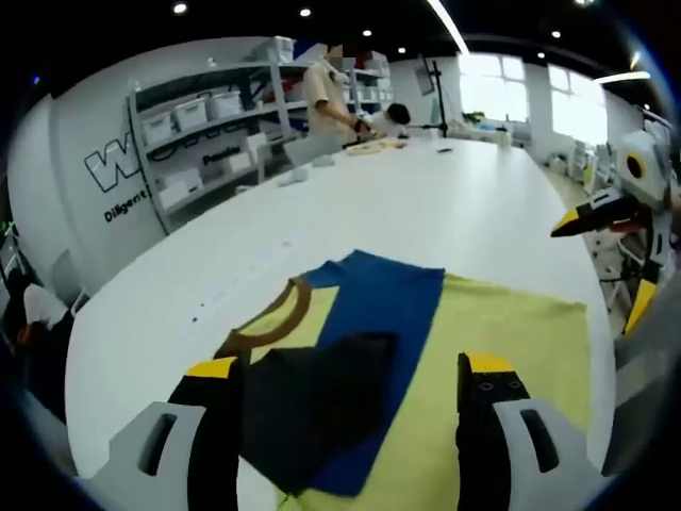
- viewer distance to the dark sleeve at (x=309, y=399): 7.0 in.
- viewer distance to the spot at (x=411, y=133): 65.8 in.
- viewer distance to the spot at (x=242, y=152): 82.3 in.
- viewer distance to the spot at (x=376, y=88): 129.8 in.
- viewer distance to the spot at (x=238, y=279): 14.4 in.
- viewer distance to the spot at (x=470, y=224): 15.7 in.
